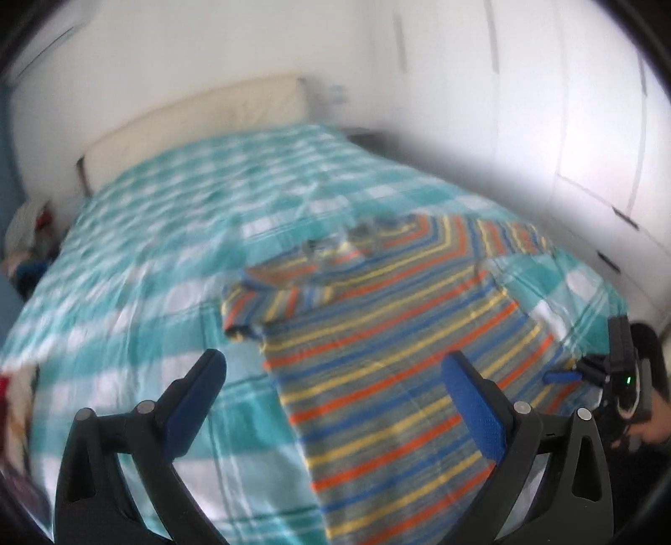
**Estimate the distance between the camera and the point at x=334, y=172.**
33.4 in.

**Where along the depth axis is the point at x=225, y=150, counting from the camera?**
It's about 48.7 in away.

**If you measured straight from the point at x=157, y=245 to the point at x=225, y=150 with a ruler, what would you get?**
That's roughly 34.3 in.

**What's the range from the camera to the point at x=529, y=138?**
The point at x=529, y=138 sits about 31.0 in away.

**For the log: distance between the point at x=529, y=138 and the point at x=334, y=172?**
36.4 in

